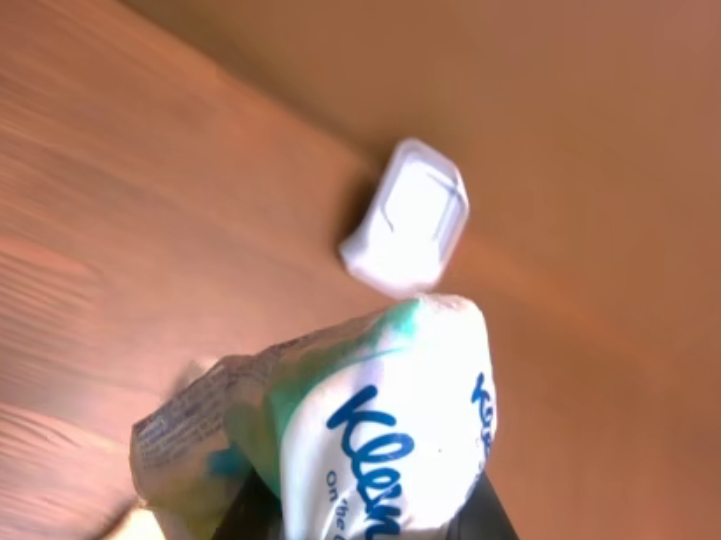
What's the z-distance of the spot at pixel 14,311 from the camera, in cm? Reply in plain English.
The spot at pixel 14,311 appears at a camera distance of 42.6 centimeters.
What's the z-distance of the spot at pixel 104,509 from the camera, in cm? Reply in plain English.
The spot at pixel 104,509 appears at a camera distance of 42.7 centimeters.
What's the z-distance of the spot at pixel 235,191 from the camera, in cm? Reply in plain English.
The spot at pixel 235,191 appears at a camera distance of 56.3 centimeters.
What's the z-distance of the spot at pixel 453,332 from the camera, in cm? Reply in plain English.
The spot at pixel 453,332 appears at a camera distance of 7.4 centimeters.
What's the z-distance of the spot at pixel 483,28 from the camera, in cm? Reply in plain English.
The spot at pixel 483,28 appears at a camera distance of 48.9 centimeters.
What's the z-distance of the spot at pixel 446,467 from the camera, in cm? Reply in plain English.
The spot at pixel 446,467 appears at a camera distance of 6.8 centimeters.
